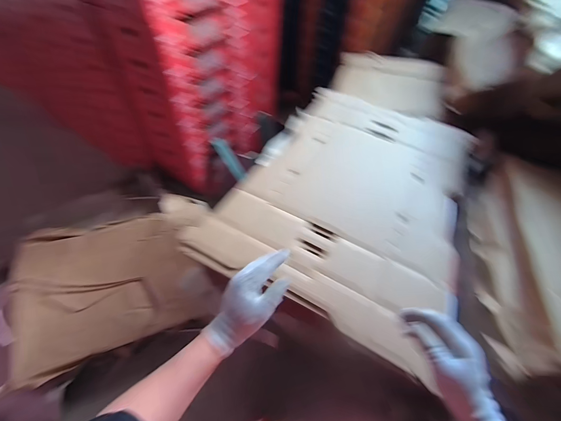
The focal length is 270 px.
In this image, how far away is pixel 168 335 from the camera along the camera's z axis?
106.6 centimetres

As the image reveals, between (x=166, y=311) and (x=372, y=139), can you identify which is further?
(x=166, y=311)

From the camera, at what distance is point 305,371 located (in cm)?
76.6

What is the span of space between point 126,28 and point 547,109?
1330mm

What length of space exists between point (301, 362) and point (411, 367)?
1.383ft

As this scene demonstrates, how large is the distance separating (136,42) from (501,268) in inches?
49.69

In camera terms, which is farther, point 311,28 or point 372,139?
point 311,28

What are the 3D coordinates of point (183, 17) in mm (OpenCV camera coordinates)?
(-306, -604, 834)

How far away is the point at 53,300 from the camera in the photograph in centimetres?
101.6

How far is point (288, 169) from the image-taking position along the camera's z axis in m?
0.716

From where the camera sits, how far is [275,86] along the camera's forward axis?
1.456 metres

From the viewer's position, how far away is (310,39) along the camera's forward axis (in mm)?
1633

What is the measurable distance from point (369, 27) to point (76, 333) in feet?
6.568

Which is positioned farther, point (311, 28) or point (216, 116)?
point (311, 28)

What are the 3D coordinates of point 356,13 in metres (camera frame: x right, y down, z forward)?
(0.409, -1.055, 1.427)

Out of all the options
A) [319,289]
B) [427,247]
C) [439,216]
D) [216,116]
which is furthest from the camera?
[216,116]

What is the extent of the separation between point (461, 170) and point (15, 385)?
158.7 centimetres

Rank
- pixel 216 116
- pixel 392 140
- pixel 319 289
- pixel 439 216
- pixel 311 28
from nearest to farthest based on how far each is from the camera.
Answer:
pixel 319 289 < pixel 439 216 < pixel 392 140 < pixel 216 116 < pixel 311 28

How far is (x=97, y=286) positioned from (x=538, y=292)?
4.453ft

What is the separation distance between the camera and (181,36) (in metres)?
0.838

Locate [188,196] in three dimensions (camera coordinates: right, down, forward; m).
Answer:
(-0.464, -0.072, 1.341)

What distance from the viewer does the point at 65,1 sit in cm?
99.1

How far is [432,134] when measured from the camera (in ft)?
2.797
